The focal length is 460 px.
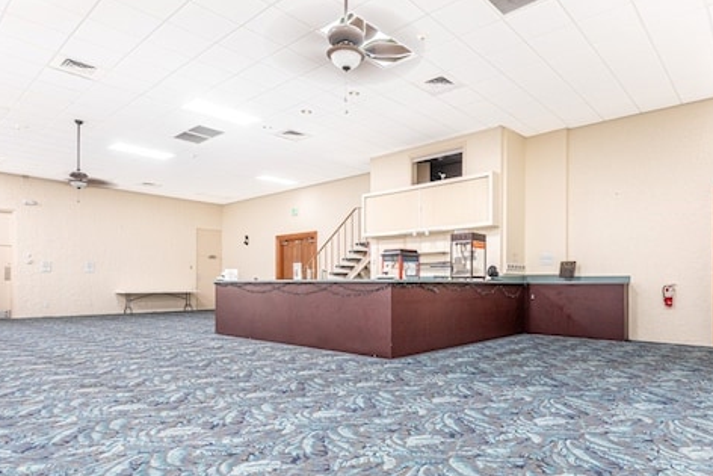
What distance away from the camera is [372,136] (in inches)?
351

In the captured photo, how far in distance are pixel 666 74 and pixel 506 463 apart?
231 inches

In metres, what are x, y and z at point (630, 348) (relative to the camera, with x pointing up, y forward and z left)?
(-1.52, 5.93, -3.77)

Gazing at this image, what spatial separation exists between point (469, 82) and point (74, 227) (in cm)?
1171

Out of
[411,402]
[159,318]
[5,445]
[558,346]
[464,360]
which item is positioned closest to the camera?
[5,445]

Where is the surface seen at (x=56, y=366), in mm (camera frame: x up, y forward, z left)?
(-1352, 5152, 3092)

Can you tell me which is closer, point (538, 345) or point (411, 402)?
point (411, 402)

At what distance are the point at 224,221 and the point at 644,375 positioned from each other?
14377 millimetres

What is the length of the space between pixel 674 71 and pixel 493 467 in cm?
592

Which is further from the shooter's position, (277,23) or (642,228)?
(642,228)

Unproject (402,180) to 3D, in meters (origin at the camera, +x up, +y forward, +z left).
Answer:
(1.17, 9.59, -0.99)

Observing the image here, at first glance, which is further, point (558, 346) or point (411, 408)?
point (558, 346)

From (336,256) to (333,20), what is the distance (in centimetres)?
787

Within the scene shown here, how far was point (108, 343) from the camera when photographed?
705 cm

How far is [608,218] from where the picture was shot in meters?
7.27

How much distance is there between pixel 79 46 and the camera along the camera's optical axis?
232 inches

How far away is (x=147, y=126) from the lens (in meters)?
8.68

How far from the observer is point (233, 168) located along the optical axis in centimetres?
1162

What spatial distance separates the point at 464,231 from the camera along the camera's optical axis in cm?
788

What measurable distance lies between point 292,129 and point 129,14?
3.75m

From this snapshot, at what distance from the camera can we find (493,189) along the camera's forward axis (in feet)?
25.5

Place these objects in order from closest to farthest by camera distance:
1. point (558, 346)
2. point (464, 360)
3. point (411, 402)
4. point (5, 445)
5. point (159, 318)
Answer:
point (5, 445)
point (411, 402)
point (464, 360)
point (558, 346)
point (159, 318)

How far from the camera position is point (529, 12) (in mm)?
4744
